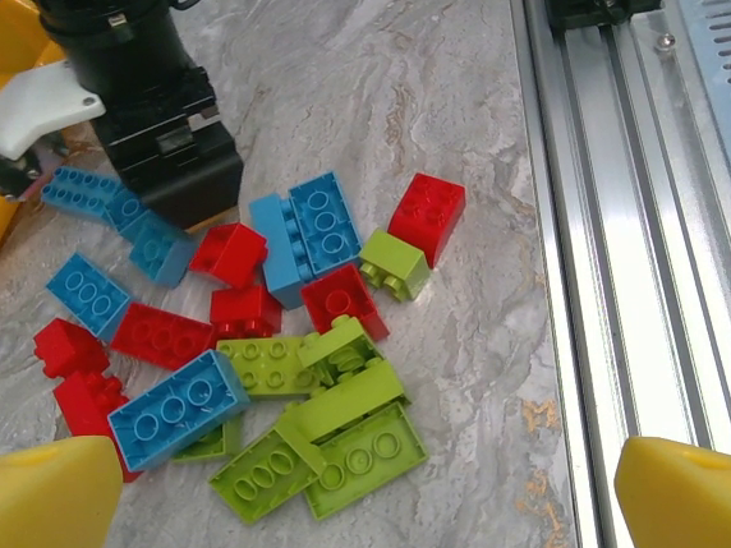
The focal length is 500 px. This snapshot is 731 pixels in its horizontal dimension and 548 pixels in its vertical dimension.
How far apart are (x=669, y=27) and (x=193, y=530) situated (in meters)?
0.42

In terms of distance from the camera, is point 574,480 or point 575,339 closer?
point 574,480

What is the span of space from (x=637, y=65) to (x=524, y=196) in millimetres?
119

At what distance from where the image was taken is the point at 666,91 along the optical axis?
0.31m

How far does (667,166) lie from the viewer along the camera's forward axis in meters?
0.29

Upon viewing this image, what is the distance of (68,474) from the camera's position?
7.8 cm

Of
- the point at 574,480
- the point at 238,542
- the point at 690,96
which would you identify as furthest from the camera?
the point at 690,96

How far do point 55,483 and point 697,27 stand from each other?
1.331 ft

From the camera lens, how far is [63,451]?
81mm

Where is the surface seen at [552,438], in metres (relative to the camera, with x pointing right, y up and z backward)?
(0.092, -0.081, -0.245)

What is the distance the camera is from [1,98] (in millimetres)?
252

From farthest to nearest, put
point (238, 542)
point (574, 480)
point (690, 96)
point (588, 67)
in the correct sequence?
point (588, 67)
point (690, 96)
point (238, 542)
point (574, 480)

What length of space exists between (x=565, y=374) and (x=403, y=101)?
0.21 metres

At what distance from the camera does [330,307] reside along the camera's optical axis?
258 millimetres

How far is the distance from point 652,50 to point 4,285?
0.48m

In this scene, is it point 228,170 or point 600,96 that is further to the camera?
point 600,96

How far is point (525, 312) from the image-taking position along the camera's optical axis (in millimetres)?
273

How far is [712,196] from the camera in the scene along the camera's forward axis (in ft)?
0.91

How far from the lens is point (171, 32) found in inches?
9.97

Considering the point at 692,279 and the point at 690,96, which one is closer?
the point at 692,279

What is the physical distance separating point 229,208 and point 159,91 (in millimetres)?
77

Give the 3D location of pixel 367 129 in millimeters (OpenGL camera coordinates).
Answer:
(1, 100, -348)

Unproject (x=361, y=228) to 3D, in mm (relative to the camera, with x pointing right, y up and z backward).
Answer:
(-3, 29, -318)
